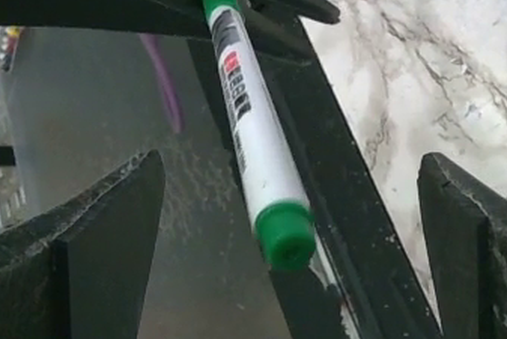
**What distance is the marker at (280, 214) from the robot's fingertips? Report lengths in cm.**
4.9 centimetres in a straight line.

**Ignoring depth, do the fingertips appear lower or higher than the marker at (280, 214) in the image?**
The fingertips are higher in the image.

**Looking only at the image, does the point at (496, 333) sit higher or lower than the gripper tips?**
In the image, the point at (496, 333) appears lower than the gripper tips.

